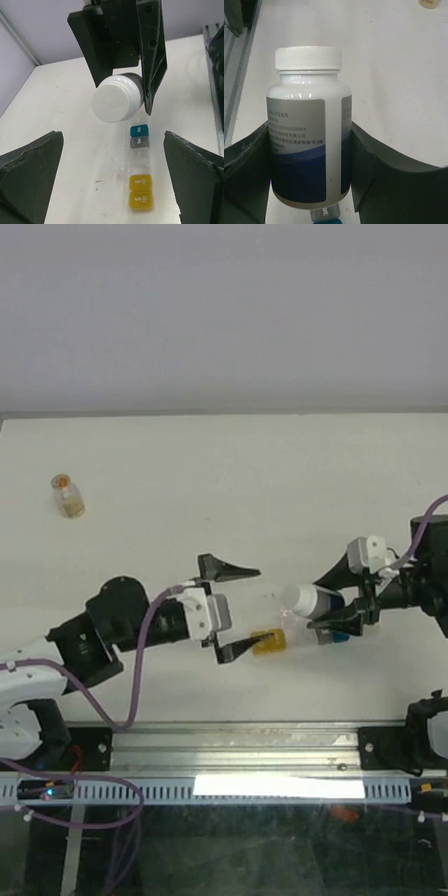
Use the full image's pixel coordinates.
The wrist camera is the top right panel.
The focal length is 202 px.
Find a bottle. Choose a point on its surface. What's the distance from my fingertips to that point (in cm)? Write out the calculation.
Where the fingertips would meet: pixel (311, 125), depth ≈ 14.9 cm
Bottle: pixel (308, 131), depth ≈ 10.0 cm
Forward = object depth − fingertip depth = 10.0 − 14.9 = -4.9 cm
Right of the fingertips ≈ -0.1 cm
Down from the fingertips ≈ -0.3 cm
Total distance = √(forward² + right² + down²) = √((-4.9)² + (-0.1)² + (-0.3)²) = 4.9 cm
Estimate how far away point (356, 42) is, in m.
0.45
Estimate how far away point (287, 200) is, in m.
0.11
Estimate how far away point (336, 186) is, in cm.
10.9
